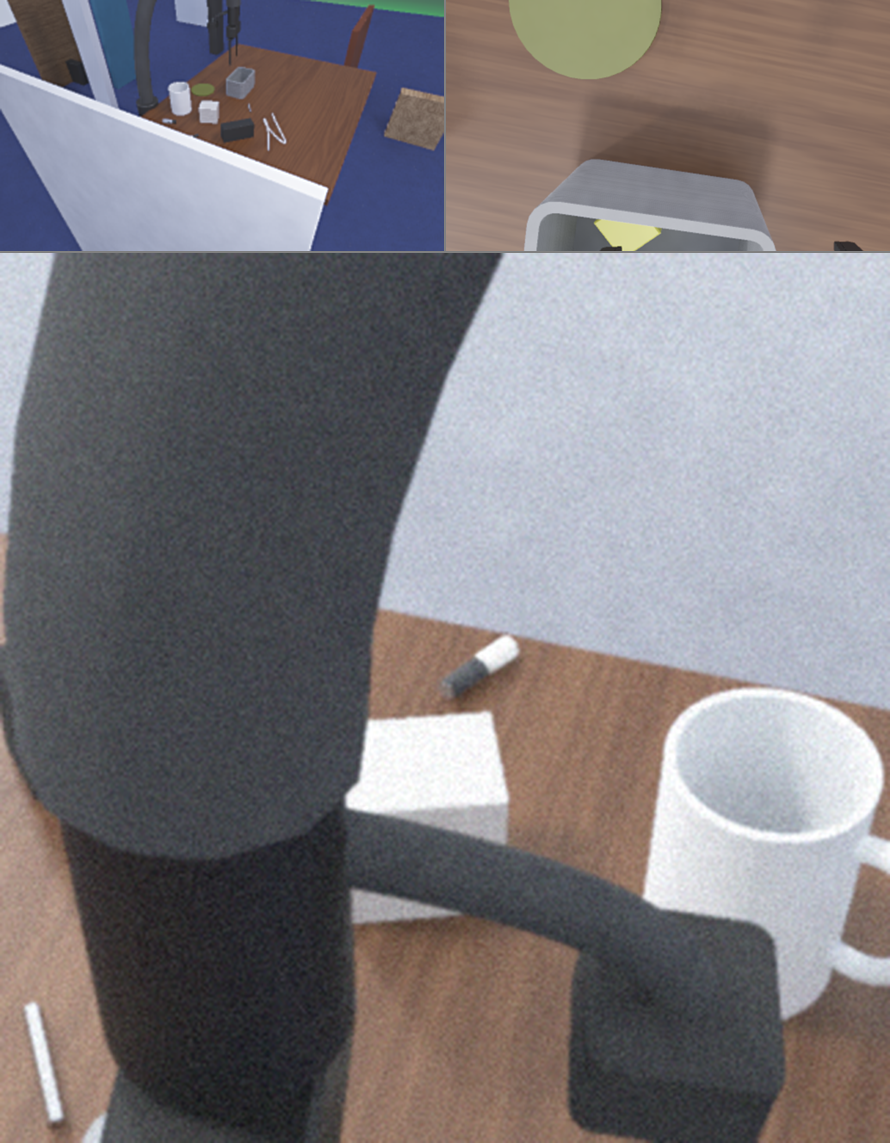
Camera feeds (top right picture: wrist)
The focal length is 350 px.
<question>Please tell me whether point <473, 216> or the coaster located at <584, 2> is farther from the camera.</question>
<answer>point <473, 216></answer>
<question>Estimate the camera's range to point <764, 174>.</question>
<answer>261 millimetres</answer>
<question>What's the distance from my viewpoint to point <614, 49>?</question>
<answer>247 millimetres</answer>
<question>How far into the scene is point <812, 174>, counting from the camera?</question>
<answer>258 millimetres</answer>
<question>depth of point <731, 250></question>
<answer>273 millimetres</answer>
